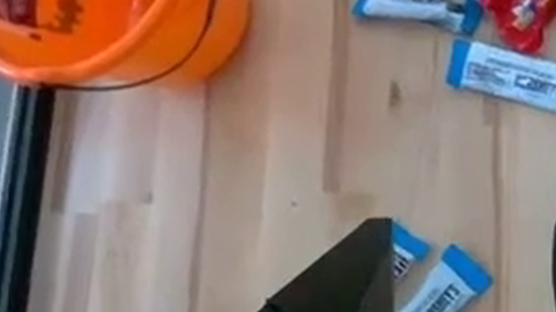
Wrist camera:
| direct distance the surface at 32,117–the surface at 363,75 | 10.4 inches |
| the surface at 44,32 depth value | 19.1 inches |
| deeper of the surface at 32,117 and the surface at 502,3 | The surface at 32,117 |
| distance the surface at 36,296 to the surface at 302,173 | 9.0 inches |
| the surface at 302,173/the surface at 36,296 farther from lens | The surface at 36,296 |
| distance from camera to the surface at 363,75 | 18.4 inches |
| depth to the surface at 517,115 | 16.5 inches |
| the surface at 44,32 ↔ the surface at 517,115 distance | 12.5 inches |
